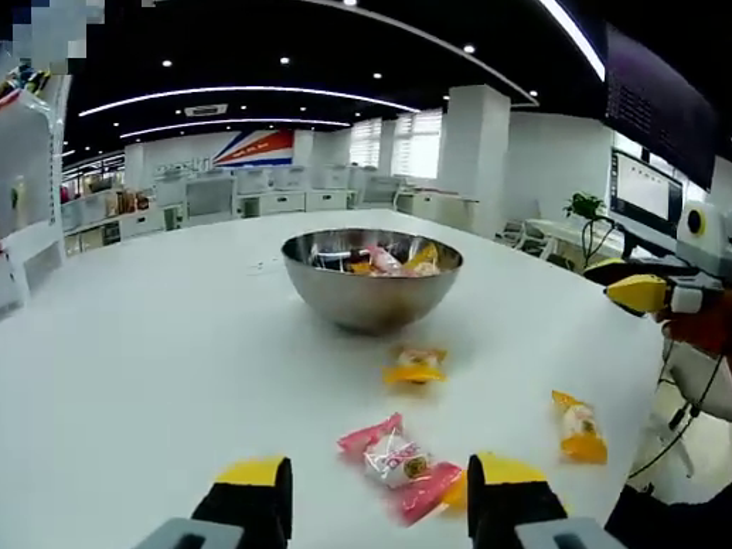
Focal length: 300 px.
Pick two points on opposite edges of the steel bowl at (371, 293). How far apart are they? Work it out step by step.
Real span ~ 15.5 cm
Edges: (289, 275), (451, 287)
Span in pixels = sqrt((451 - 289)**2 + (287 - 275)**2) = 162 px
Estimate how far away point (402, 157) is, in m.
5.467
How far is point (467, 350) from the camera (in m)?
0.316
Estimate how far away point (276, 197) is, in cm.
219.6
